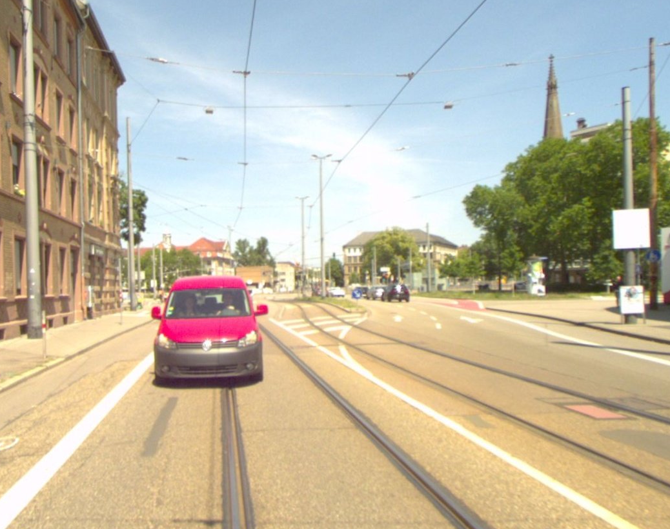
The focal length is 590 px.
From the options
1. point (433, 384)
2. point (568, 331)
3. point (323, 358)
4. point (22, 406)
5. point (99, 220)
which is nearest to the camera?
point (22, 406)

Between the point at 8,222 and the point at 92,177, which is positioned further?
the point at 92,177

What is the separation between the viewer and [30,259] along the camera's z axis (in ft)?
55.0

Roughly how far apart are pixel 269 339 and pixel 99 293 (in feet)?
50.7

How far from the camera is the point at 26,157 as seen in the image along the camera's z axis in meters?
16.9

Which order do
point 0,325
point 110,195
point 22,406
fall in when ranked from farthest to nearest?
1. point 110,195
2. point 0,325
3. point 22,406

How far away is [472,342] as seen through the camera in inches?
677

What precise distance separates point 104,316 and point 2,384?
21629 mm

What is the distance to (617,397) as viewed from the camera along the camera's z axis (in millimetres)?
9056

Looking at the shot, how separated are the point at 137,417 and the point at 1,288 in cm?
1162

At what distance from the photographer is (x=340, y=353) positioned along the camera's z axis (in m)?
14.4

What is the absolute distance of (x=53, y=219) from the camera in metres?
21.5

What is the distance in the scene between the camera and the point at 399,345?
16165 millimetres

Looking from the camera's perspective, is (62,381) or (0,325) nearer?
(62,381)

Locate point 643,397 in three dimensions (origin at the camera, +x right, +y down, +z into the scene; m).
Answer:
(4.09, 1.87, 9.13)

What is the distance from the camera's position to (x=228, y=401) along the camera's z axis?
8.62m

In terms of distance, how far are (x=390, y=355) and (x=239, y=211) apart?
1742 cm

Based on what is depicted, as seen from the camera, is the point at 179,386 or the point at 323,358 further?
the point at 323,358

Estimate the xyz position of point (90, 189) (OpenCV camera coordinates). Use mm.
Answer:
(-13102, -3977, 29226)

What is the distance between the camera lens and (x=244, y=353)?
9.03 m

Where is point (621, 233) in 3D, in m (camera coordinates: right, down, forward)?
(8.94, -0.95, 21.62)

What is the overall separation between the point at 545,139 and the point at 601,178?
1457 cm

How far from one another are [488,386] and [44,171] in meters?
18.4
